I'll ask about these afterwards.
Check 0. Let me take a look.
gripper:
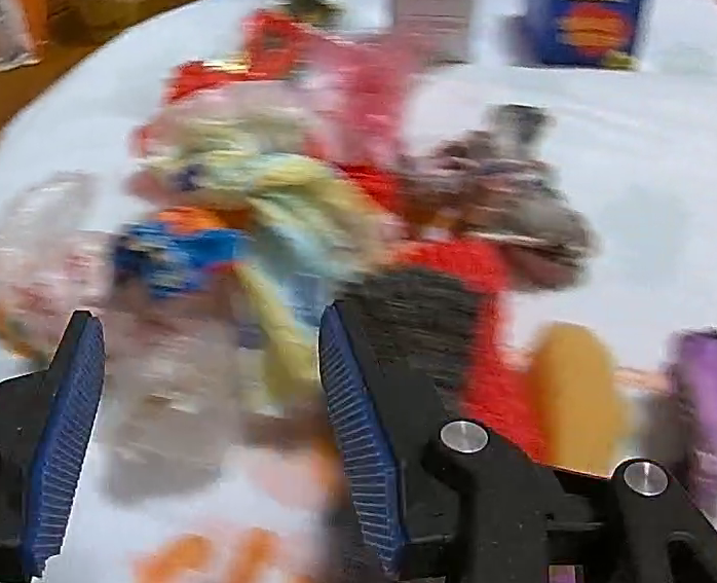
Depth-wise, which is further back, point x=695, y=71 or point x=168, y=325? point x=695, y=71
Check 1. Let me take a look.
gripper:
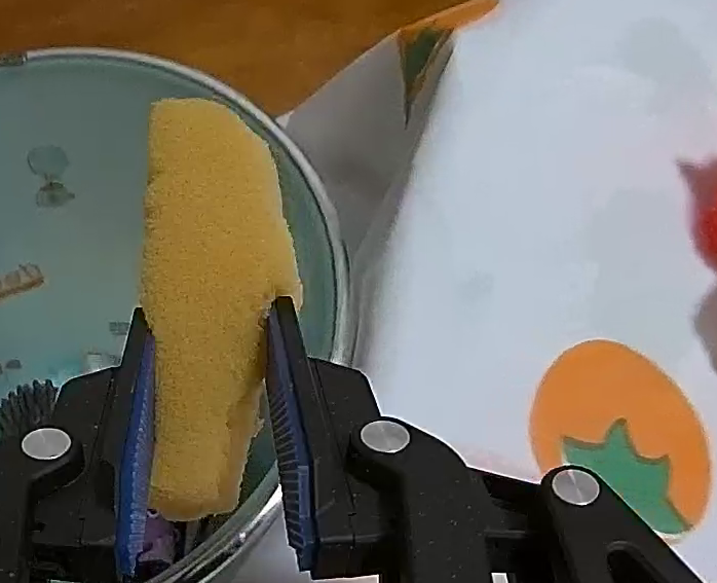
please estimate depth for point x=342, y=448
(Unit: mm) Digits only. 85
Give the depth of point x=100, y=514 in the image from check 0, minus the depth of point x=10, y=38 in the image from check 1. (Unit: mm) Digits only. -909
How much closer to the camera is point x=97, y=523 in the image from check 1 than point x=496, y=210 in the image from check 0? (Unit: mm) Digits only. 198
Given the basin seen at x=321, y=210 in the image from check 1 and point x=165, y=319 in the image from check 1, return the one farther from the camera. basin seen at x=321, y=210 in the image from check 1
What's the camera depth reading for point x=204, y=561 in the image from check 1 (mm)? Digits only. 139
